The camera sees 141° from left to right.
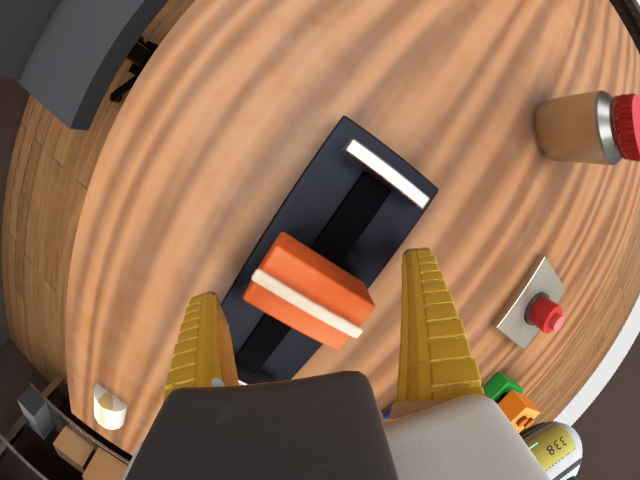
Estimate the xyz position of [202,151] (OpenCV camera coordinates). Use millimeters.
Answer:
(-95, -71, 187)

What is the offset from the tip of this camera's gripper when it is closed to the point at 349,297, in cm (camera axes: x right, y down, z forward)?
(2.3, 0.0, -1.8)

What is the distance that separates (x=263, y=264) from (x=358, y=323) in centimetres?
6.7

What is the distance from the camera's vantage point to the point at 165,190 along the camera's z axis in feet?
0.63

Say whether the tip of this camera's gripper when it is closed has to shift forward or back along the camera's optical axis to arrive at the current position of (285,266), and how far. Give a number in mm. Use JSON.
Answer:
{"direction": "back", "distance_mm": 25}

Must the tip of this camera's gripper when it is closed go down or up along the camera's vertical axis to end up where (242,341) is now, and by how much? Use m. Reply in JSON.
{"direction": "down", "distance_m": 0.053}

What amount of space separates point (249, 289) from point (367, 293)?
7.4cm

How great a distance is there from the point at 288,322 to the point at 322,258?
0.05 metres

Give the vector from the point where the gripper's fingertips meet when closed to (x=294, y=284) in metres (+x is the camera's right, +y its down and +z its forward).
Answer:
(-0.009, -0.008, -0.022)

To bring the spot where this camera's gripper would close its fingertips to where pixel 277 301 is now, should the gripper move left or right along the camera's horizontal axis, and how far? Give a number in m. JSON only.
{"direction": "left", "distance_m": 0.019}

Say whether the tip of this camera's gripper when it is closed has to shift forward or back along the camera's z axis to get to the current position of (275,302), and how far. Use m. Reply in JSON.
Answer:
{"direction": "back", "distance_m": 0.020}

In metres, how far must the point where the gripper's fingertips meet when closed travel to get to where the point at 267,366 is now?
0.10

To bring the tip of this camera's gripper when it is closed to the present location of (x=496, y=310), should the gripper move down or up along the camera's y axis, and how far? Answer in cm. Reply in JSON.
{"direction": "down", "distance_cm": 4.7}

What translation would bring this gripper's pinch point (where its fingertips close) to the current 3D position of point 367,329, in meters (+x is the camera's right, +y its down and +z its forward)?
(0.051, 0.052, 0.069)

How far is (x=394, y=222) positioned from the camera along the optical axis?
0.604 feet

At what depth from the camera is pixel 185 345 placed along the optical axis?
9.8 centimetres

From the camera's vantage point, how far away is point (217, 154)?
7.44 inches

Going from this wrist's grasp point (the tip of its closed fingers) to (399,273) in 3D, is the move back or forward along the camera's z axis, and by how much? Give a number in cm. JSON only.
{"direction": "forward", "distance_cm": 5.6}

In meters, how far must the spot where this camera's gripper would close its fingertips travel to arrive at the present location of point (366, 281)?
0.05

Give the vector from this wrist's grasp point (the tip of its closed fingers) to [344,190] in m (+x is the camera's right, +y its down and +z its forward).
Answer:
(0.023, -0.067, 0.011)
